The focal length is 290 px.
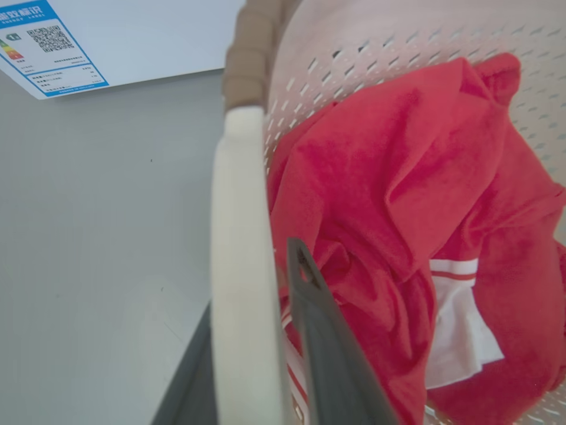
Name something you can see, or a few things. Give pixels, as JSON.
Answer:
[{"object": "blue-edged label", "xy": [32, 44]}, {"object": "white washer", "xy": [165, 35]}]

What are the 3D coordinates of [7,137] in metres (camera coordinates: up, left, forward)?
(0.053, 0.197, 0.191)

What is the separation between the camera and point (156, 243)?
0.654ft

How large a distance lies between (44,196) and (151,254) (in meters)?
0.085

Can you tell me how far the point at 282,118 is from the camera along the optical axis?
0.134 m

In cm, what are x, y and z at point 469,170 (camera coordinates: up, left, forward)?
(2.0, -8.8, 13.6)

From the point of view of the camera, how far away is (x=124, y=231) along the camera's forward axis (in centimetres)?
19.7

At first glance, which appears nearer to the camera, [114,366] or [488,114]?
[488,114]

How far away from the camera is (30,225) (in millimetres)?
189

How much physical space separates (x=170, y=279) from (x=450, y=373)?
0.177 metres

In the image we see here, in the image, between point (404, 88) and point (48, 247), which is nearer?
point (404, 88)

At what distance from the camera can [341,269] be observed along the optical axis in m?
0.139

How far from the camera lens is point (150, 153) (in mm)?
204

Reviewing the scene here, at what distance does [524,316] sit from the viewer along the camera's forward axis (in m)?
0.144

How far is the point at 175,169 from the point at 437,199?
6.59 inches

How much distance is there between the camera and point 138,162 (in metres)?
0.202

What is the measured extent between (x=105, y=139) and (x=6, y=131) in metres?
0.071
